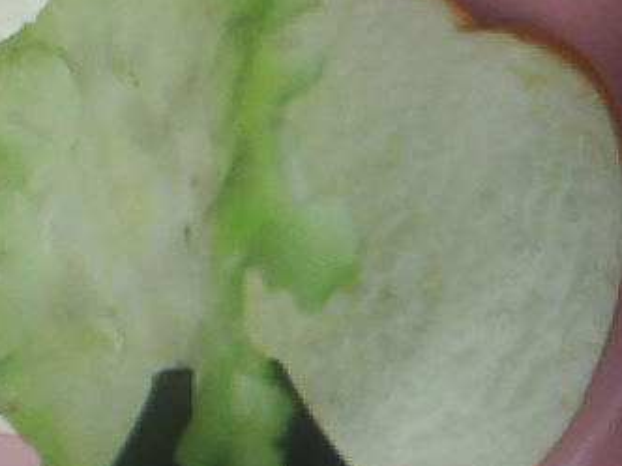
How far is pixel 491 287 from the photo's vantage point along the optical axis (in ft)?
0.57

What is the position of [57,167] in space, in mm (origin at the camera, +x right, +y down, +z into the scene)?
(-31, -8, 113)

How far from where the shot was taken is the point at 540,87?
0.17 m

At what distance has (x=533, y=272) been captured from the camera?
0.17 meters

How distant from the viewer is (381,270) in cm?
17.3

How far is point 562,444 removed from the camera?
195 millimetres

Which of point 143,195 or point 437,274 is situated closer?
point 143,195

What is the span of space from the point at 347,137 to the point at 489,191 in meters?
0.03

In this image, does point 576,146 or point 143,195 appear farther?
point 576,146

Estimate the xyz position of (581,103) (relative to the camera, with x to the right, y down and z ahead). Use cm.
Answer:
(4.7, -2.3, 17.1)

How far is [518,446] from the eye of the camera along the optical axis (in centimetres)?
18.0

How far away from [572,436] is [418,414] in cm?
3.6

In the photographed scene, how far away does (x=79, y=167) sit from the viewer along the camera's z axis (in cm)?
11.2

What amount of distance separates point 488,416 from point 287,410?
8.5 centimetres

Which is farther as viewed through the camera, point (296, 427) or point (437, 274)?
point (437, 274)

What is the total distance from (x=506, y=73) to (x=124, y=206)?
8.5 centimetres

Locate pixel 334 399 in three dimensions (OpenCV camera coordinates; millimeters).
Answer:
(4, 31, 176)

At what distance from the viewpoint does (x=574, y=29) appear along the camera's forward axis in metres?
0.18

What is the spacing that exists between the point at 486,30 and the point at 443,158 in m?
0.02

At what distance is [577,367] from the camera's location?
178 millimetres
